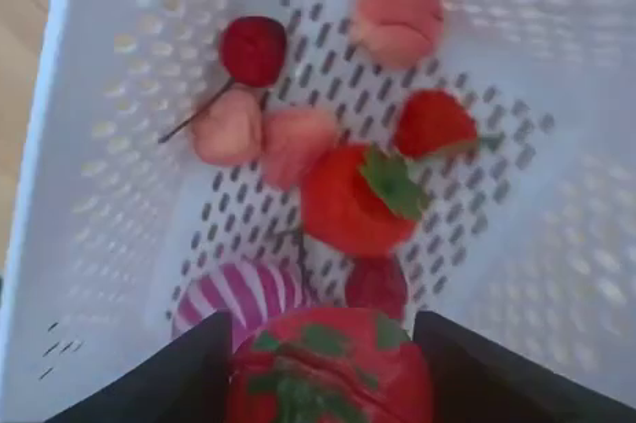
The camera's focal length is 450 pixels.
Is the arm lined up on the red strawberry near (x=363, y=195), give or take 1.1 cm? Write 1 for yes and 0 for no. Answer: 0
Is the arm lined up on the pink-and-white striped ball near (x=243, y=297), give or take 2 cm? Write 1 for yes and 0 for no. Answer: 0
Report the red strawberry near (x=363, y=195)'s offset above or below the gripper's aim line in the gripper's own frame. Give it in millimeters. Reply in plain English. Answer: For the arm to point straight at the red strawberry near (x=363, y=195), its up/down shift in the gripper's frame is 22 mm up.
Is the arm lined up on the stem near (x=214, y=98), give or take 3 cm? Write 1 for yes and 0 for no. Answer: 0
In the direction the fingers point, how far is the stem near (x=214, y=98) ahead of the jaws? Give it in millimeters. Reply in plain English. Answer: In the pointing direction, the distance still to close between the jaws and the stem near (x=214, y=98) is 74 mm.
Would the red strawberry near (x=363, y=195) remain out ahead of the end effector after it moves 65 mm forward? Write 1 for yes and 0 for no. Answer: 0
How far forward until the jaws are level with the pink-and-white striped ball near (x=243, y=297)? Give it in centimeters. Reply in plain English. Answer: The fingertips would draw even with the pink-and-white striped ball near (x=243, y=297) after a forward move of 5 cm.
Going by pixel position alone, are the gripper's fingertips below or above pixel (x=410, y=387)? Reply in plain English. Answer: In the photo, the gripper's fingertips are above pixel (x=410, y=387).
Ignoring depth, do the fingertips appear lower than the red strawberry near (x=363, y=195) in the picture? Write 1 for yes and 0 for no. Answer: 1.
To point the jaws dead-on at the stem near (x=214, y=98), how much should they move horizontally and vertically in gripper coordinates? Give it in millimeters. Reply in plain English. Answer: To line the gripper up with the stem near (x=214, y=98) in its own frame, it should move 37 mm left and 51 mm up.
